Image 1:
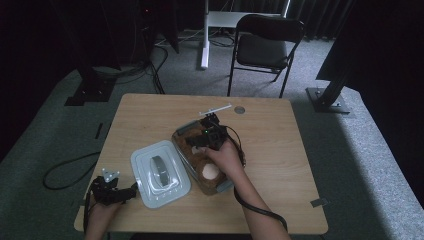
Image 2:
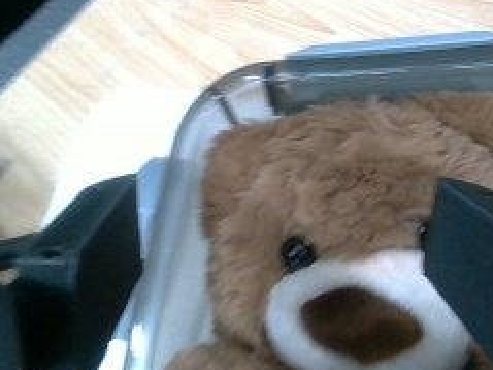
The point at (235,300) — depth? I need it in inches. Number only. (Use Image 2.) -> 6.3
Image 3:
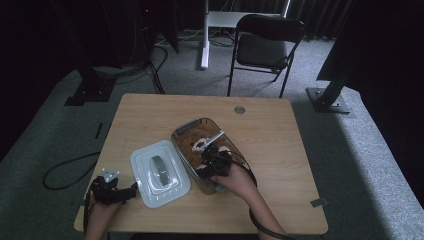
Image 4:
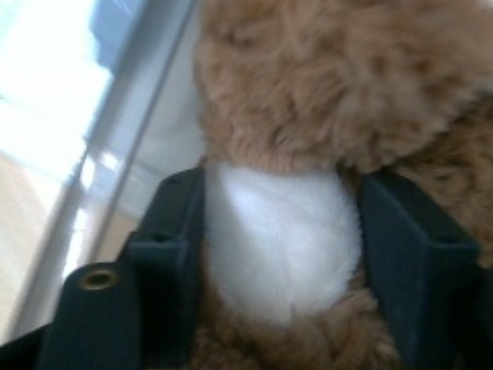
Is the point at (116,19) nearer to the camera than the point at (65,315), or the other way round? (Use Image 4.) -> point at (65,315)
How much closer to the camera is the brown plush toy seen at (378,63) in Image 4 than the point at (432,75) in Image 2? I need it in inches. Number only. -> 3.5
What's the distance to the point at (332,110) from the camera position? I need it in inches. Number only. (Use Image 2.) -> 6.6
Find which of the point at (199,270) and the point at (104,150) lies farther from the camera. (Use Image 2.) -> point at (104,150)
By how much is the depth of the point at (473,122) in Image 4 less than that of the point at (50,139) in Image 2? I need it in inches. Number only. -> 11.3
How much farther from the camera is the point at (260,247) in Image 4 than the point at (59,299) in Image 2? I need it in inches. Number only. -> 1.0
